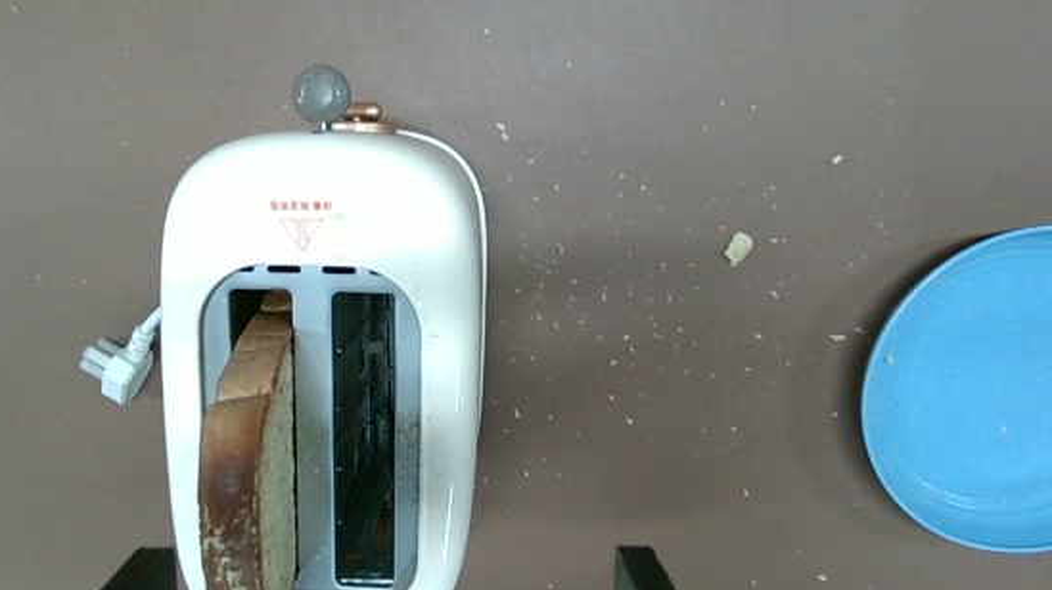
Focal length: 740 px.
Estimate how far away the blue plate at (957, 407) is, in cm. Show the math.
Real span ≈ 17.5 cm
Opposite edges: (957, 255), (957, 541)
Span in the image = 541 - 255 = 286 px
Distance = focal length * real span / span in the image = 740 * 17.5 / 286 = 45.3 cm
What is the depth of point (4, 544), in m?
0.502
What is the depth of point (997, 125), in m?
0.423
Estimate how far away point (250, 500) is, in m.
0.237
